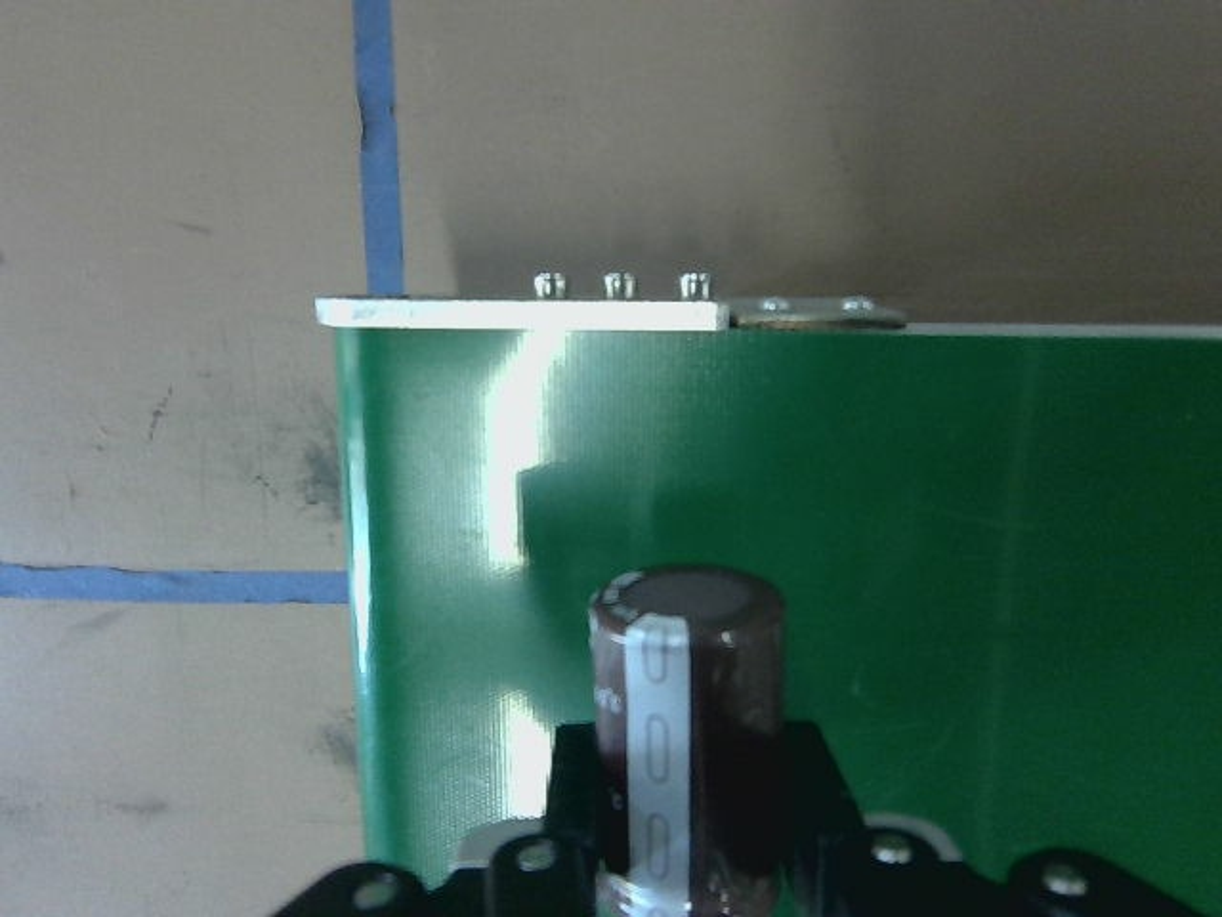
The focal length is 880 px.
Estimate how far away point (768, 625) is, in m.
0.13
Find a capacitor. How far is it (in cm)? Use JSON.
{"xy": [684, 639], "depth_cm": 12.5}
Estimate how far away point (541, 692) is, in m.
0.19
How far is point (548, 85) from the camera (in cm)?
22.8
